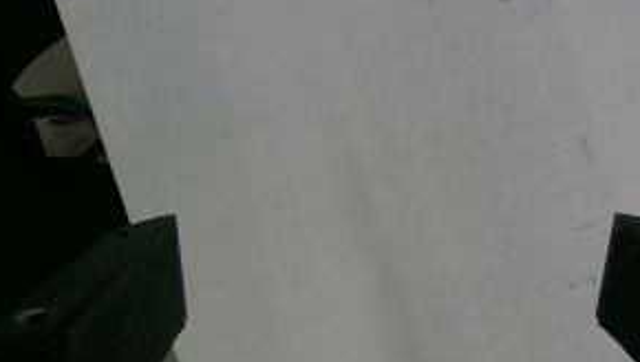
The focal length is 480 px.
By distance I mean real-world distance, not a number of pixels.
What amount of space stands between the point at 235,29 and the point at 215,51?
0.61 inches

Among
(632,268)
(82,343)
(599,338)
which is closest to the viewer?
(82,343)

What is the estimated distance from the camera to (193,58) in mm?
259

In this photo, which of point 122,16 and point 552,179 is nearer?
point 552,179

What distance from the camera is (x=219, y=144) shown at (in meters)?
0.254

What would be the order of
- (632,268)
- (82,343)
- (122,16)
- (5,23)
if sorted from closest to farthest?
1. (82,343)
2. (632,268)
3. (122,16)
4. (5,23)

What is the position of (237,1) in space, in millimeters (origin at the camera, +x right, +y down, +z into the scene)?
(-43, -94, 259)

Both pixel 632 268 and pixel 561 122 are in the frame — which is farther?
pixel 561 122

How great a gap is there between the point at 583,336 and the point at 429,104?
14.4 cm

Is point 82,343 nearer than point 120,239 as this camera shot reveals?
Yes

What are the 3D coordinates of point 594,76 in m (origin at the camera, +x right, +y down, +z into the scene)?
(0.143, -0.054, 0.244)

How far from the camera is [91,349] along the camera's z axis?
0.215 feet

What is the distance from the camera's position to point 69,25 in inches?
10.44

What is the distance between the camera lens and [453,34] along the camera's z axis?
0.250 meters

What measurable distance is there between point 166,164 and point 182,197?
0.063 feet

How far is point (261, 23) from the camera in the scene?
0.845ft

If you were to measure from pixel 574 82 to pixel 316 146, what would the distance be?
138mm

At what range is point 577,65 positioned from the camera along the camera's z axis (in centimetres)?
24.5

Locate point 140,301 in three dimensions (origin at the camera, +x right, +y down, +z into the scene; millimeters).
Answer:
(-30, 20, 80)

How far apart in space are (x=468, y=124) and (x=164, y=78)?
6.32 inches

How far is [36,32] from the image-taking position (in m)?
0.494

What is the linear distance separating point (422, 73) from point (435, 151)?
0.134ft

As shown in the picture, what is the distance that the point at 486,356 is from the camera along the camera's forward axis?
0.237 metres
